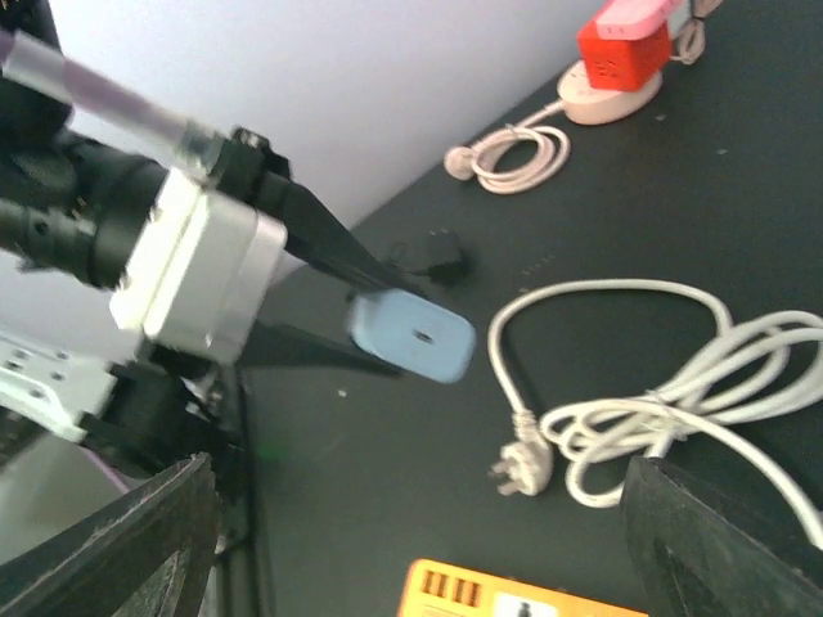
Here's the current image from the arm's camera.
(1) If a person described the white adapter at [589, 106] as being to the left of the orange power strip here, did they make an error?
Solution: yes
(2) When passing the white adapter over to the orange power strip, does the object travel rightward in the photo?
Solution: no
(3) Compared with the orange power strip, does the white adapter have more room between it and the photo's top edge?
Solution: no
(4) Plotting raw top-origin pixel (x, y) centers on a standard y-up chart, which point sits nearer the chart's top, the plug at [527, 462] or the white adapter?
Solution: the plug
